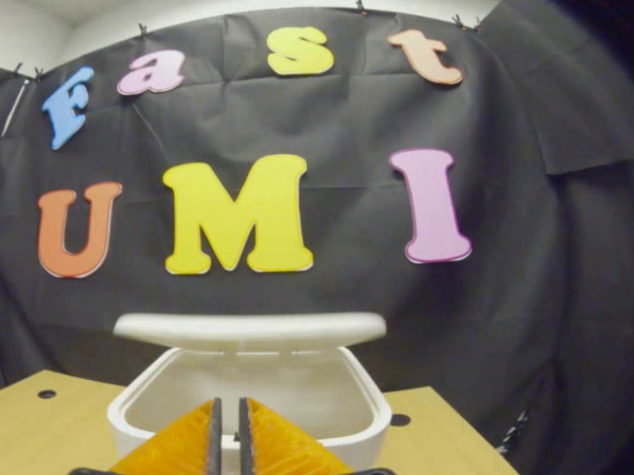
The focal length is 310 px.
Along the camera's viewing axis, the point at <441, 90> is 712 mm out.
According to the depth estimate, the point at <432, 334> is 654 mm from the camera.
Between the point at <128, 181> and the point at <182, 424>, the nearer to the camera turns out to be the point at <182, 424>.
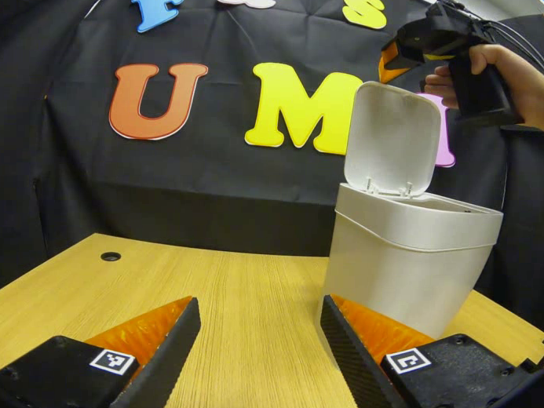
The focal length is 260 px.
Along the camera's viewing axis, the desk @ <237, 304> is 430 mm out.
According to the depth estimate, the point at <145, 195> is 630 mm from the camera.
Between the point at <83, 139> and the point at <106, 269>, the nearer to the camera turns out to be the point at <106, 269>.
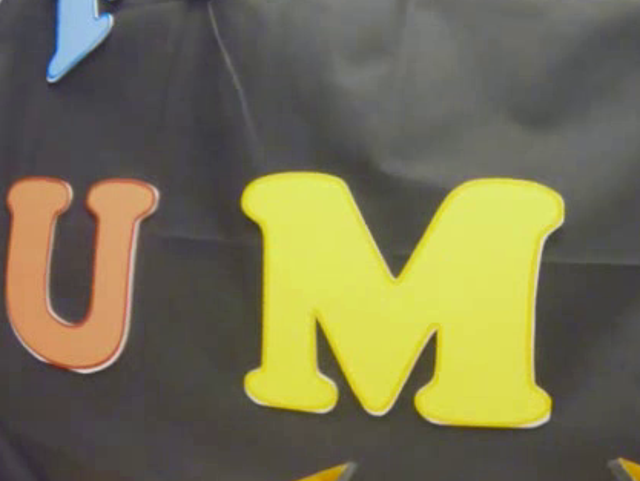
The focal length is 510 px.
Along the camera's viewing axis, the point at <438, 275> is 480 mm out.
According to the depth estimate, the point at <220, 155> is 573 mm from the camera.
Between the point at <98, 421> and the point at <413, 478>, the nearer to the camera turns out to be the point at <413, 478>.
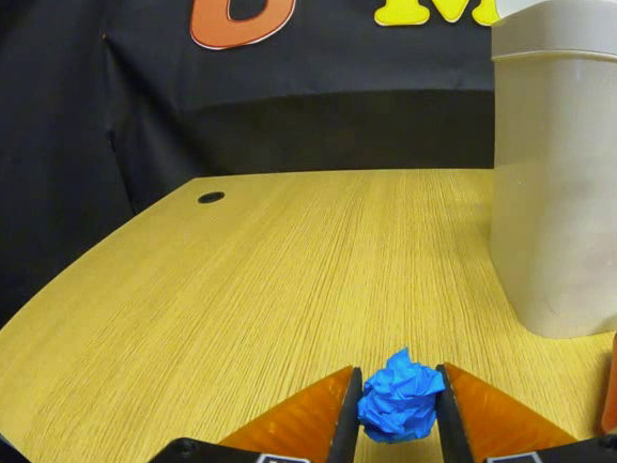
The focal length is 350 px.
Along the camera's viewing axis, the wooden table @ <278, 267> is 379 mm out.
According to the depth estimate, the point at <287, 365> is 249 mm from the camera.
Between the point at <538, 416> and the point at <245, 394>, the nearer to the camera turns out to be the point at <538, 416>.
